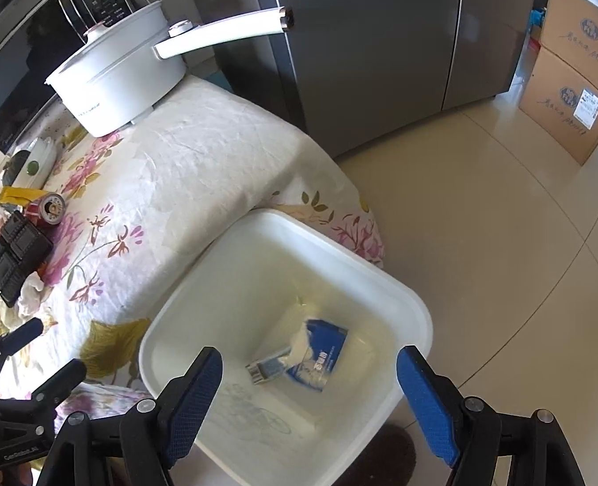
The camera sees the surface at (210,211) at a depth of 223 mm.
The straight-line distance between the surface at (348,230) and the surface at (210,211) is 180 mm.
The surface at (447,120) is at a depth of 647 mm.
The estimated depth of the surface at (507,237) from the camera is 471 mm.
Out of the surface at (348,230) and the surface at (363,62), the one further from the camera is the surface at (363,62).
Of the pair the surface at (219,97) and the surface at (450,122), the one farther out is the surface at (450,122).
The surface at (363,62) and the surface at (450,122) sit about 402 mm from each other.
